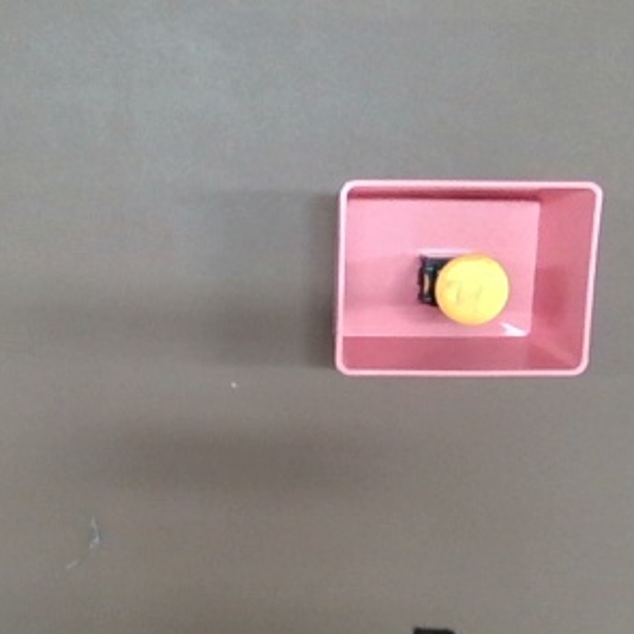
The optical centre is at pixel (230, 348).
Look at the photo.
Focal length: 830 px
Taking the camera as the origin, where is the yellow button? Express it as x, y, z in inches along x right, y down, z forward.
=> 5.2, -1.3, 17.7
